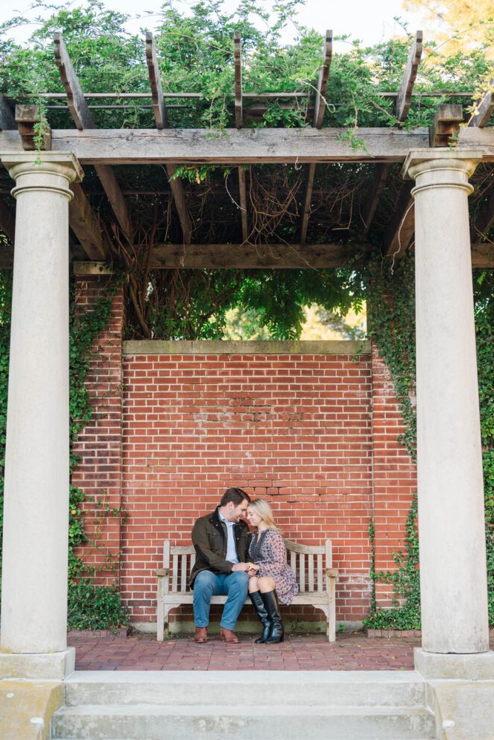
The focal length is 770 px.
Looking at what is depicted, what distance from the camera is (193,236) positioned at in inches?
328

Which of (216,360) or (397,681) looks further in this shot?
(216,360)

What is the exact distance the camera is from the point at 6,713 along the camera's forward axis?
15.4ft

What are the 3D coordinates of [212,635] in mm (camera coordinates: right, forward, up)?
(-329, 7376, -2538)

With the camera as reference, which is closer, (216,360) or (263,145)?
(263,145)

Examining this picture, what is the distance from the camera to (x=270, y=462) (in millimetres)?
7805

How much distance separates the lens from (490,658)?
5034mm

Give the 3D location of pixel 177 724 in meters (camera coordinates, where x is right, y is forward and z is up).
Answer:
(-0.44, 4.85, -2.23)

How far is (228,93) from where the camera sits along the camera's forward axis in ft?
17.6

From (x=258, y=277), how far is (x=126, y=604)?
12.9 feet

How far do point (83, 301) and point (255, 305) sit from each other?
7.64 feet

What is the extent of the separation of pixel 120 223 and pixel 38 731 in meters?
4.47

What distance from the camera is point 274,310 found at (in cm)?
944

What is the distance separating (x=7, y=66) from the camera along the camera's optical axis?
5479mm

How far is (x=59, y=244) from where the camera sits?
551 cm

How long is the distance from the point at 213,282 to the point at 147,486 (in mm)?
2830

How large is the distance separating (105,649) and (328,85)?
4822 millimetres

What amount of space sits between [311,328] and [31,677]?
16.5 meters

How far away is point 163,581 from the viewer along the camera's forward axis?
6996mm

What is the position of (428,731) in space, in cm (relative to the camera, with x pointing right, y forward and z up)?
(114, 483, -226)

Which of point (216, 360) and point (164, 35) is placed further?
point (216, 360)
